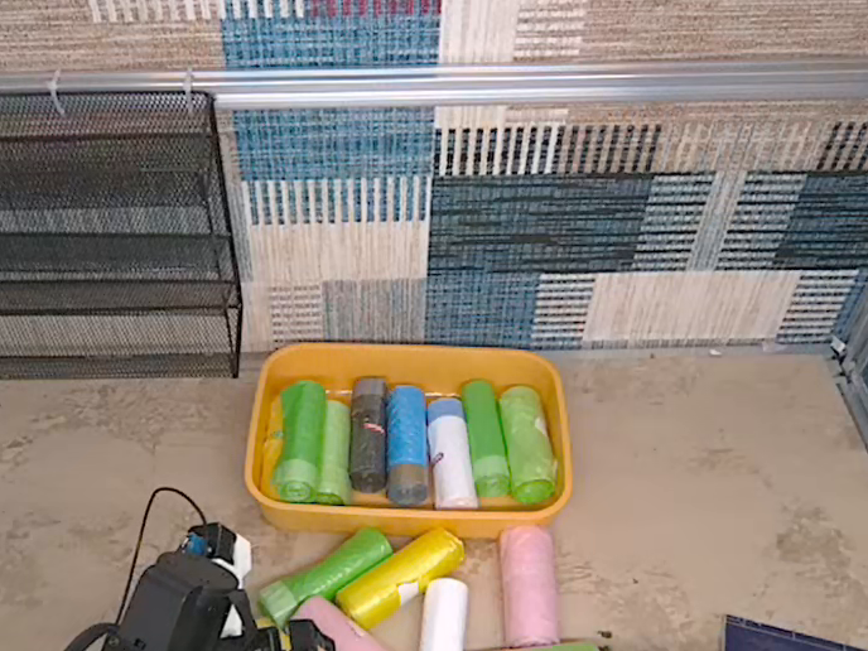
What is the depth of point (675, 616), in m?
1.000
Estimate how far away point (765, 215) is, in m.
1.118
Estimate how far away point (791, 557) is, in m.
1.047
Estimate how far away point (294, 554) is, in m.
1.047
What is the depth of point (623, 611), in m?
1.000
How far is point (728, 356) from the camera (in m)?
1.262
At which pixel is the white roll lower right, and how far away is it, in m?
(447, 437), 1.091 m
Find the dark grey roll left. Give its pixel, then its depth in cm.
(370, 399), 113.1 cm
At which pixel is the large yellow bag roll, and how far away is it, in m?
(270, 439), 1.093 m
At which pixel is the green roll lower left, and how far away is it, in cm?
(338, 443), 108.7 cm
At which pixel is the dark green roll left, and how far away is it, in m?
(303, 419), 1.075 m
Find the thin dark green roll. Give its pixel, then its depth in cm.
(483, 413), 113.1 cm
